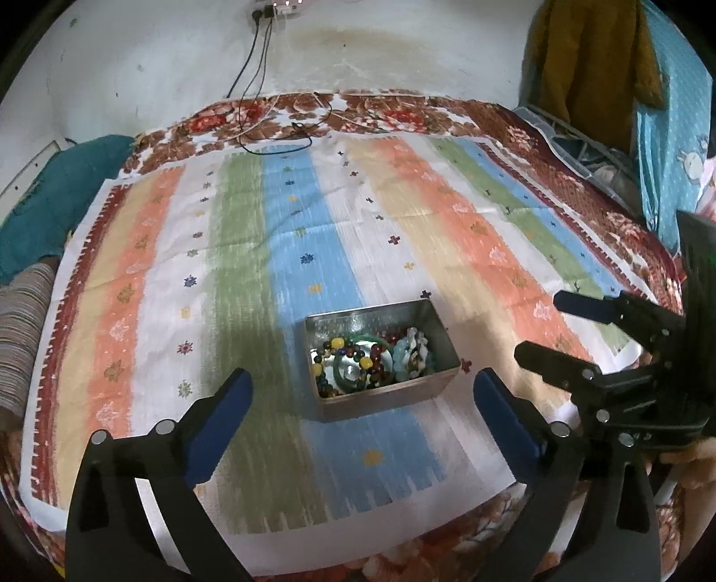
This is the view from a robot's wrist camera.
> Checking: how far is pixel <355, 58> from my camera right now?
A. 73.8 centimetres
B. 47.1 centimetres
A.
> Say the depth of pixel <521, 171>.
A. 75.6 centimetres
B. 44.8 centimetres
A.
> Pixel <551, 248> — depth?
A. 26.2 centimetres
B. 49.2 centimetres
B.
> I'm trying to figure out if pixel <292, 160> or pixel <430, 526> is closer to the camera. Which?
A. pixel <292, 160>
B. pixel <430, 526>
B.
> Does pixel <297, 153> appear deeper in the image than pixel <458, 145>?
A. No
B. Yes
A.
